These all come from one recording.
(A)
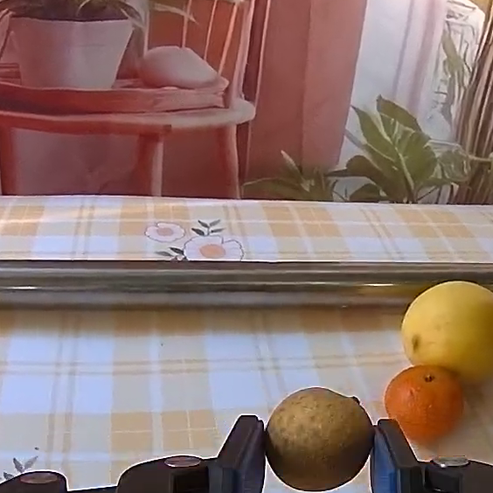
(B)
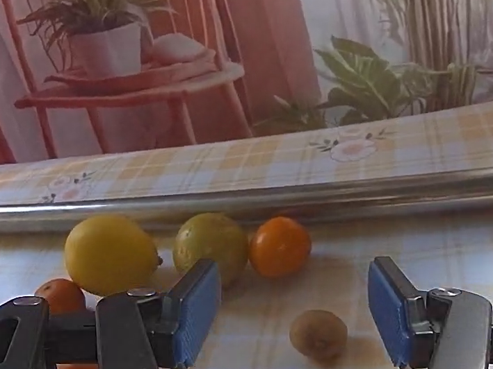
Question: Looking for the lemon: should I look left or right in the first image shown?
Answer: right

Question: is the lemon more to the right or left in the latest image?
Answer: left

